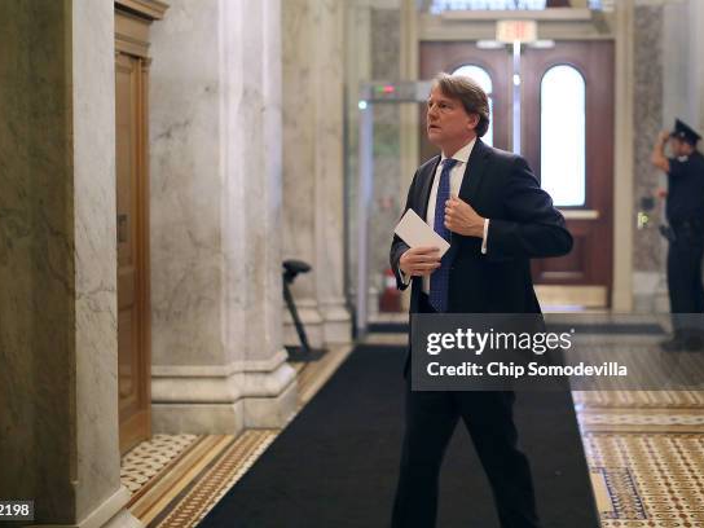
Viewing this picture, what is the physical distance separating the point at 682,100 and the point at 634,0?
1082 mm

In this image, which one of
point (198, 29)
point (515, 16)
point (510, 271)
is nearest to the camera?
point (510, 271)

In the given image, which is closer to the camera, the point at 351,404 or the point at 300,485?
the point at 300,485

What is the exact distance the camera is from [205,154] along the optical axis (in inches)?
261

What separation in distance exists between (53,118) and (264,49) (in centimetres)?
312

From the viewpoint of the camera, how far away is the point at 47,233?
4179 mm

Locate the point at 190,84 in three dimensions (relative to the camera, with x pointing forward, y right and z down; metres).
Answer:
(6.61, -0.82, -0.92)

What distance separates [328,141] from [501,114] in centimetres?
182

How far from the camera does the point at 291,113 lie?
1019 cm

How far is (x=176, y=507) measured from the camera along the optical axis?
5.20 m

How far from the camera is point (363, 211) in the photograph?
10.8m

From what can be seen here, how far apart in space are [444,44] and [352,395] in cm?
535

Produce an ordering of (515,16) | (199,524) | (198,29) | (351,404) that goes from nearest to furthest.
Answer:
(199,524), (198,29), (351,404), (515,16)

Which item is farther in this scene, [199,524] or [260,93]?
[260,93]

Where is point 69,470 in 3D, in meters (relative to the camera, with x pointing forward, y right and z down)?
(4.21, -0.92, 0.67)

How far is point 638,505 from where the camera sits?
17.3 ft

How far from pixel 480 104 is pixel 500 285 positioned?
530 millimetres

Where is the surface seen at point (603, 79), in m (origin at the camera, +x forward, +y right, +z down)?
(12.46, 2.42, -1.77)

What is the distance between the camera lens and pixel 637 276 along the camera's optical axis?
12549mm

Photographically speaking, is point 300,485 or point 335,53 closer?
point 300,485

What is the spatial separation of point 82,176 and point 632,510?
2540mm

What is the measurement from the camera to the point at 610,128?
1249 cm

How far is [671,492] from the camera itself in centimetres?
548
